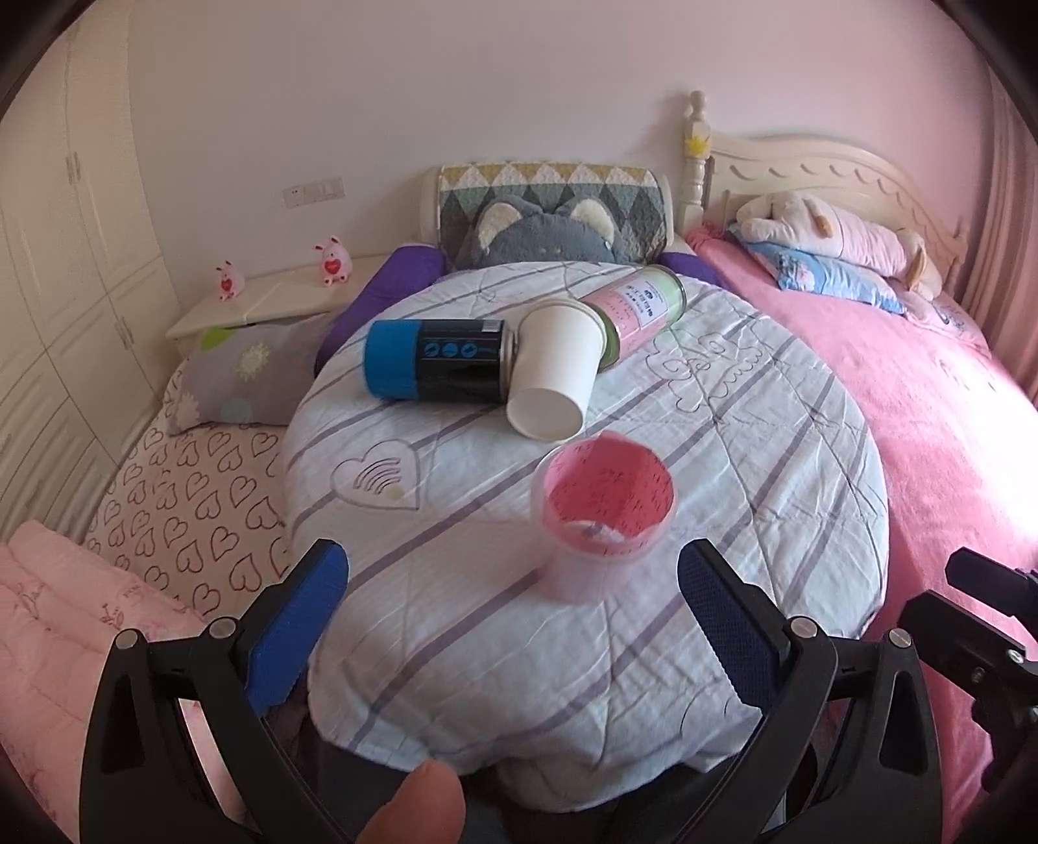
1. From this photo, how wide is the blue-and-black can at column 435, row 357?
about 6.4 cm
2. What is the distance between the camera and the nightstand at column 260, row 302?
about 116.8 cm
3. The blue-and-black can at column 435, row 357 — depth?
about 28.6 cm
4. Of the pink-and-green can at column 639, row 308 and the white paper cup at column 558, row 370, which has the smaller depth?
the white paper cup
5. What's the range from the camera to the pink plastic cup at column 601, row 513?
about 21.4 cm
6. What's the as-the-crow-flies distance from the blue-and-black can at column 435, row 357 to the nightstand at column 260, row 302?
about 127.3 cm
